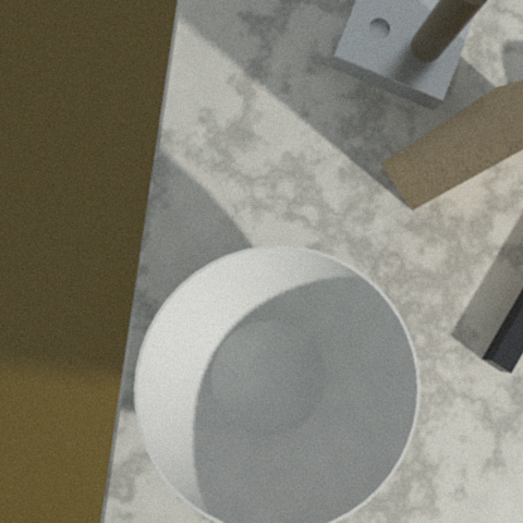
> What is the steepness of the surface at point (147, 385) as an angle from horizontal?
about 73 degrees
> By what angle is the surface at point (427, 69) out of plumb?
about 90 degrees
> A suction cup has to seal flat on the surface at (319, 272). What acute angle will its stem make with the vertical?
about 67 degrees
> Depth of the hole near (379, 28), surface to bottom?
about 0.5 centimeters
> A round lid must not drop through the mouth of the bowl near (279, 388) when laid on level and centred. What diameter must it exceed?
about 11.8 centimeters
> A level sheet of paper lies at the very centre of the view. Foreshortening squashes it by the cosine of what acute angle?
about 6 degrees
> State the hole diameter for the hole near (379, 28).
about 1.1 centimeters
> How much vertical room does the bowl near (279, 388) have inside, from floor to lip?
about 5.7 centimeters
